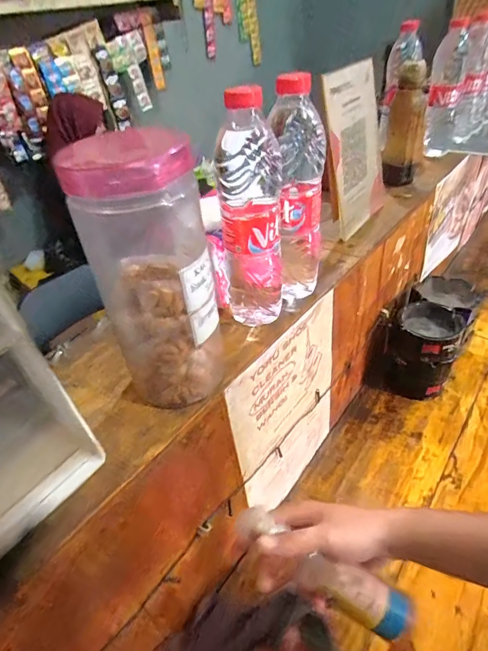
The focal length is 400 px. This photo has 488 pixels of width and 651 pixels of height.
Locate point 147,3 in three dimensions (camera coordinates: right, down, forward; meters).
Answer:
(-0.466, -1.551, 1.926)

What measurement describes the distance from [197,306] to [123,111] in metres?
2.23

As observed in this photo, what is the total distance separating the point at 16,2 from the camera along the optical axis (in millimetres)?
1582

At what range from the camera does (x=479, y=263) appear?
100.6 centimetres

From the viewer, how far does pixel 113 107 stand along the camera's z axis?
2.13 meters

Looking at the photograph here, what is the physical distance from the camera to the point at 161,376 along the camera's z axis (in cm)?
33.9

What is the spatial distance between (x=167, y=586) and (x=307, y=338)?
0.31 metres

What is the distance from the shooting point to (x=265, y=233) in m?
0.38

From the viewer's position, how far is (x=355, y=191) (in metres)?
0.58

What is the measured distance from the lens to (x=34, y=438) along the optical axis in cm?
32.3

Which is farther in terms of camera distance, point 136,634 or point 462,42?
point 462,42

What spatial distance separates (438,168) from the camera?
79.1 centimetres

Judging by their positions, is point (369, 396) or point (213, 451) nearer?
point (213, 451)

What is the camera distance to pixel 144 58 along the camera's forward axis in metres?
2.13

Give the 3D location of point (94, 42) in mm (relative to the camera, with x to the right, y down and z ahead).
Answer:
(-719, -1358, 1918)

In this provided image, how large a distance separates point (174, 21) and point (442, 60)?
6.448ft

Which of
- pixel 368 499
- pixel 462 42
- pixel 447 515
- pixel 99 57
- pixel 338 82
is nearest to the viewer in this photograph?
pixel 447 515

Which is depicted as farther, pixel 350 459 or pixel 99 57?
pixel 99 57

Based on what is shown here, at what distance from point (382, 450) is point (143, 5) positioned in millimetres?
2285

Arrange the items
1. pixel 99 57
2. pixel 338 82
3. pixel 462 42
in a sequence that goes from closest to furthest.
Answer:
pixel 338 82 → pixel 462 42 → pixel 99 57

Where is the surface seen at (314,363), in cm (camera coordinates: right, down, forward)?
(9.1, 4.9, 52.1)

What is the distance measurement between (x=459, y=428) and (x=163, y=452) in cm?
53.7

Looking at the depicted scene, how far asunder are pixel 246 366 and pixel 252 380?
0.059 feet
